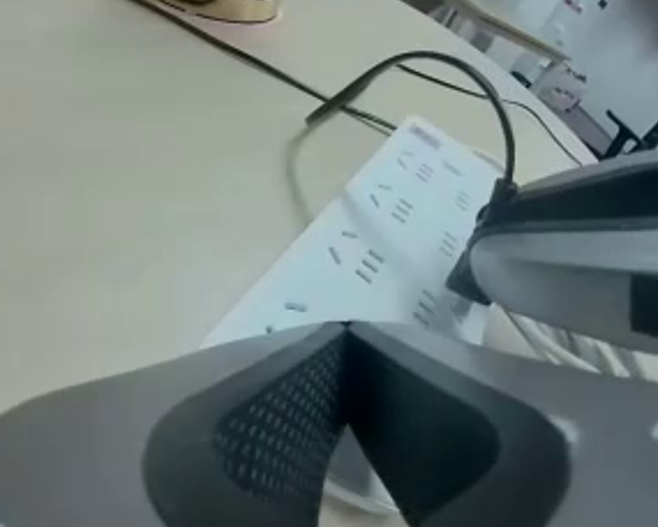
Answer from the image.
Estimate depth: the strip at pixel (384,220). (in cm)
Approx. 15.8 cm
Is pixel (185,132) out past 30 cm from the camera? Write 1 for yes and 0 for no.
0
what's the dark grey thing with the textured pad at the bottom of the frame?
the gripper's fingers
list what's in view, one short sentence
A white power strip, black cables and a plug on a light tabletop, with grey gripper parts in front and a chair in the background.
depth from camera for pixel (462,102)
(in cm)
Approx. 34.8 cm
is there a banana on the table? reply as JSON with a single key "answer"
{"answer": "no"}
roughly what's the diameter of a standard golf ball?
about 43 mm
